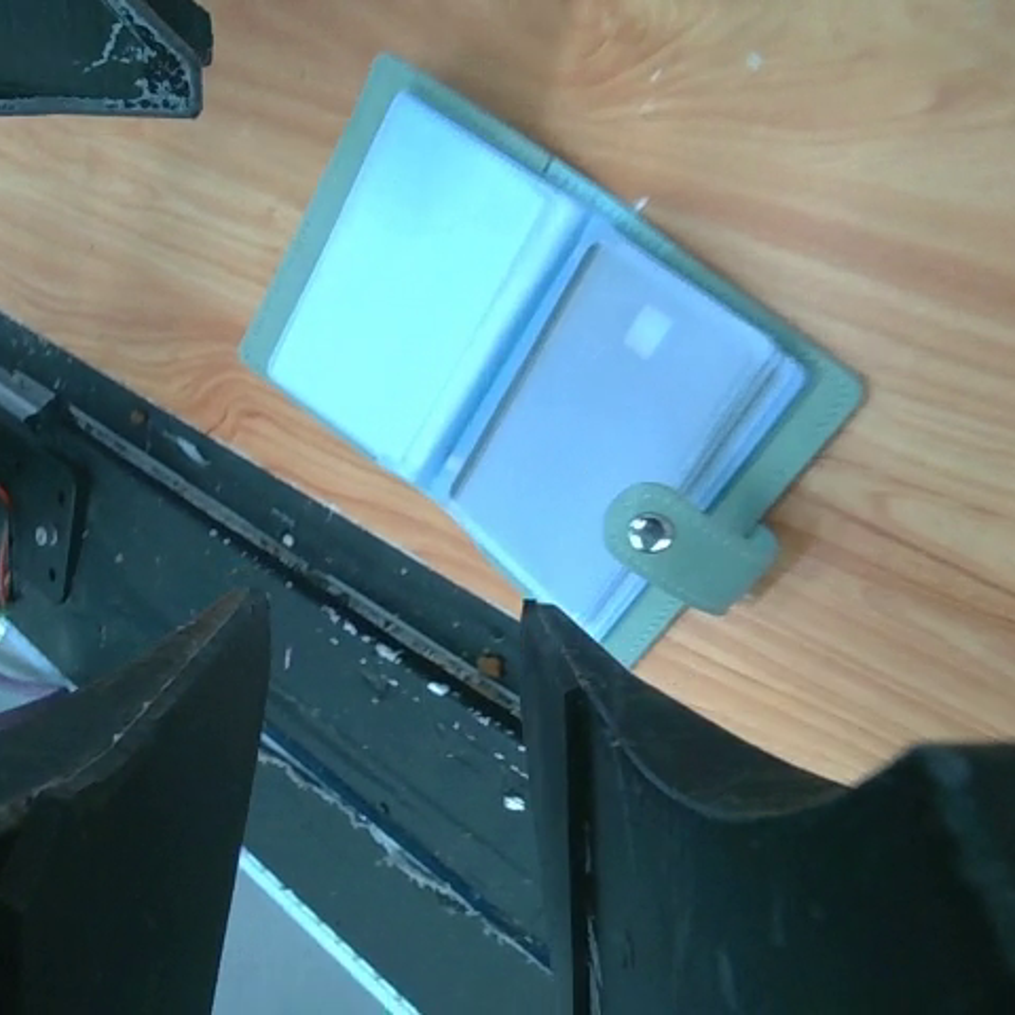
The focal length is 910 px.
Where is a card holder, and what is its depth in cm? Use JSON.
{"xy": [489, 347], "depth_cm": 25.6}
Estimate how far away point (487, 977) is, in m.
0.296
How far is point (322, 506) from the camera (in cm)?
32.9
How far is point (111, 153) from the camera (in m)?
0.375
